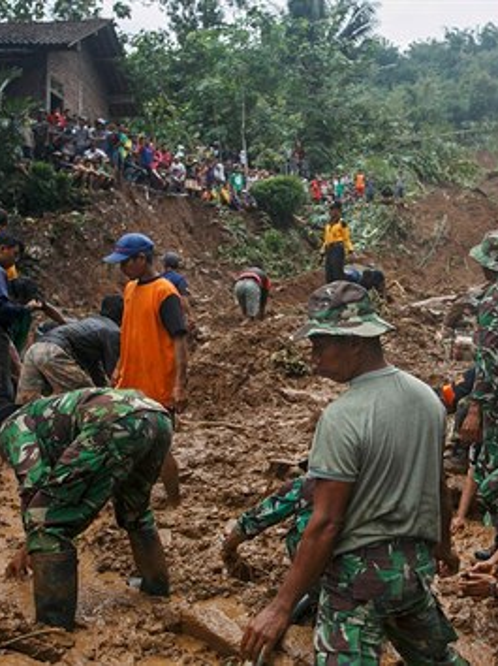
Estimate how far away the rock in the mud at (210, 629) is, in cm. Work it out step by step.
Edge pixels: (178, 609), (240, 645)
Physical size ~ 30.8 cm
Apparent size = sqrt((240 - 178)**2 + (645 - 609)**2) = 72 px
Focal length ~ 780 px
Depth = focal length * physical size / apparent size = 780 * 30.8 / 72 = 333.7 cm
